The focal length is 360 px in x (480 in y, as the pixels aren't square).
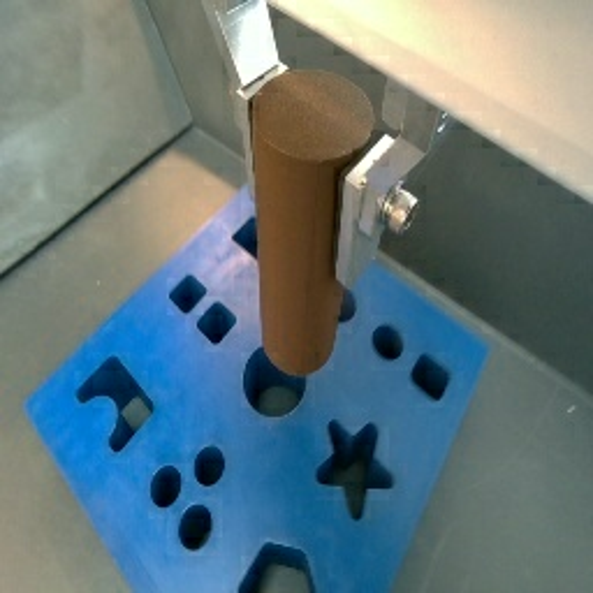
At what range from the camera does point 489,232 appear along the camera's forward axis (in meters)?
0.290

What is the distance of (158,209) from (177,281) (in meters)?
0.140

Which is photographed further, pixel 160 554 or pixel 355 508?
pixel 355 508

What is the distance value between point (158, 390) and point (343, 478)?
0.137m

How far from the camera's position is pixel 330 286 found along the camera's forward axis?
0.456 ft

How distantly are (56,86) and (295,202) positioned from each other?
0.402 meters

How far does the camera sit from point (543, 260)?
273mm

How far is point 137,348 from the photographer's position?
256 mm

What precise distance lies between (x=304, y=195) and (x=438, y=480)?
220 millimetres

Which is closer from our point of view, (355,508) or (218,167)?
(355,508)

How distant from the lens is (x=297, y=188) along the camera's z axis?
0.361 ft

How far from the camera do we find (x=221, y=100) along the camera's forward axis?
1.386ft

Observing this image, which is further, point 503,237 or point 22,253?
point 22,253

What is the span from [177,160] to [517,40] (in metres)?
0.420

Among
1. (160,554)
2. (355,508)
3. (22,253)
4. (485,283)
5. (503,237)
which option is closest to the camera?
(160,554)

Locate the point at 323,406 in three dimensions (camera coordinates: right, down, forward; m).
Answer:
(0.022, 0.054, 0.235)

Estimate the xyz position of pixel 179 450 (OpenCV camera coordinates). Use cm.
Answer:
(-6.8, 7.1, 22.2)

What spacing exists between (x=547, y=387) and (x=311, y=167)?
0.292 metres

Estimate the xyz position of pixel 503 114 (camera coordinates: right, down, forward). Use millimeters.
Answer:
(42, -27, 71)

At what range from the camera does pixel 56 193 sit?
38.1cm

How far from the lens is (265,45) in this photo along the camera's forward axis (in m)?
0.124

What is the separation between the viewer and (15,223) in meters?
0.360

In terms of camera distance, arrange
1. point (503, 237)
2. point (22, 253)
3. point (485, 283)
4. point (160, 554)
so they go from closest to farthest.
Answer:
point (160, 554) < point (503, 237) < point (485, 283) < point (22, 253)
